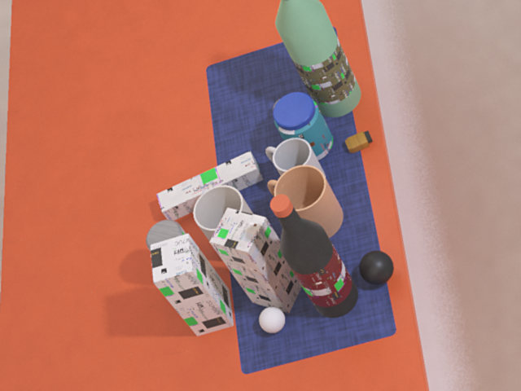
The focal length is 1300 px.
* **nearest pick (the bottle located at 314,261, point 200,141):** the bottle located at 314,261
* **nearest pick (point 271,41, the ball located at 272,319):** the ball located at 272,319
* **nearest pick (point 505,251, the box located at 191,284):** the box located at 191,284
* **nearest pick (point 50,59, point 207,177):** point 207,177
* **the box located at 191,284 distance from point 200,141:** 44 centimetres
